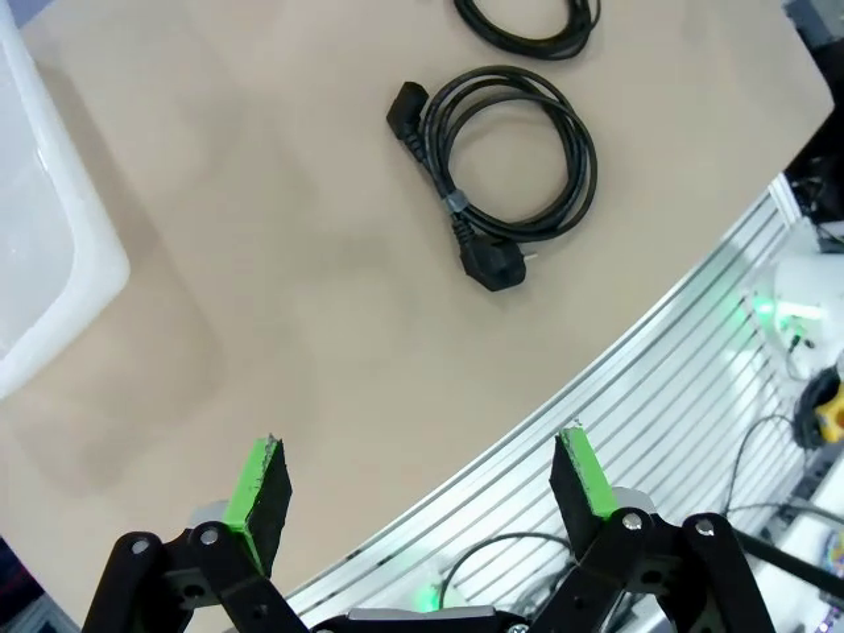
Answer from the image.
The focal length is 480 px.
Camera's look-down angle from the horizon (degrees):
79
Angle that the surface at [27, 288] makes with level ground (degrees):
2
